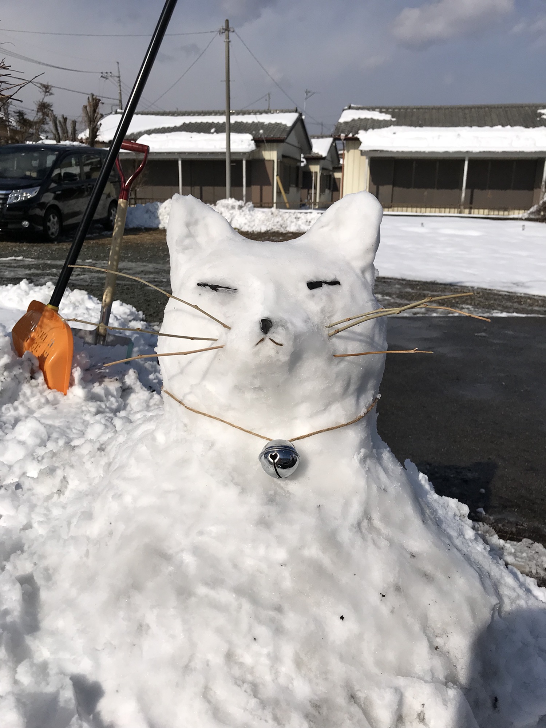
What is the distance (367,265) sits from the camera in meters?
1.80

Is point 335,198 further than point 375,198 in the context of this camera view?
Yes

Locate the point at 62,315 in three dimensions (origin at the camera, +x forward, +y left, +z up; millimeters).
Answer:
(4344, 1699, 393)

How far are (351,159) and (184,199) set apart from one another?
23317 mm

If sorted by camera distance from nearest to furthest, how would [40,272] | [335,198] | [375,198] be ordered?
[375,198] → [40,272] → [335,198]

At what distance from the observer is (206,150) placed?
2344 centimetres

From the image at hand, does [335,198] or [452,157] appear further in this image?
[335,198]

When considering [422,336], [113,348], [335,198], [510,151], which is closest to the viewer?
[113,348]

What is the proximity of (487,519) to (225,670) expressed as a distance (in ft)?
5.95

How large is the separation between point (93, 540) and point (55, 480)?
51 cm

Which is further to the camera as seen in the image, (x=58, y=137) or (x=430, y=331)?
(x=58, y=137)

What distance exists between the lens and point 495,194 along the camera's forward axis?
22828 millimetres

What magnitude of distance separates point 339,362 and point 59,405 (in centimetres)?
199

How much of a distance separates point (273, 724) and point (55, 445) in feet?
5.52

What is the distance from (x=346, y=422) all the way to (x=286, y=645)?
0.63m

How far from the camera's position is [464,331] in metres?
6.43

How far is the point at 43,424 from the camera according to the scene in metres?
2.74

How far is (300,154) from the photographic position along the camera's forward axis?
96.8ft

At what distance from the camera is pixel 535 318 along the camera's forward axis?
694 centimetres

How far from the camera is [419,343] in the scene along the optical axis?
587 cm

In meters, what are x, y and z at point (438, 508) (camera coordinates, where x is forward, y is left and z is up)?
(2.32, -0.72, -0.63)

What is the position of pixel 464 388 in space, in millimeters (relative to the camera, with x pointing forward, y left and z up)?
(4574, -1628, -209)

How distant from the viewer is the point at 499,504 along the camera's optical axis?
2.82 metres
